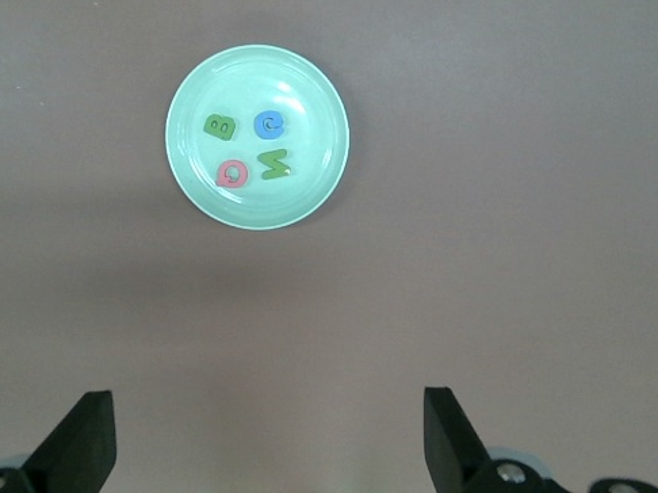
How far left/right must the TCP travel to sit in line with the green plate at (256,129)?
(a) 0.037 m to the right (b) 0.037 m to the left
b
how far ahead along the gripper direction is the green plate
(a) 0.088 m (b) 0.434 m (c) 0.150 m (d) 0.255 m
b
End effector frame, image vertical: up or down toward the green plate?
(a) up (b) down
a
